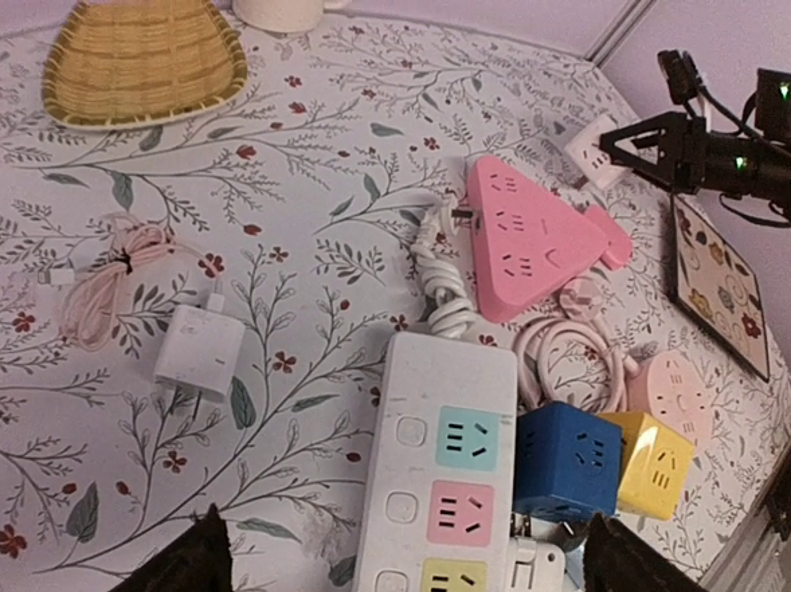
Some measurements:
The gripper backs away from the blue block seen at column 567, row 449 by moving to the left.
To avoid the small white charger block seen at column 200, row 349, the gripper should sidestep right.
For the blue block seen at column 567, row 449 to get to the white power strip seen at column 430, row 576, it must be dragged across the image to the left.
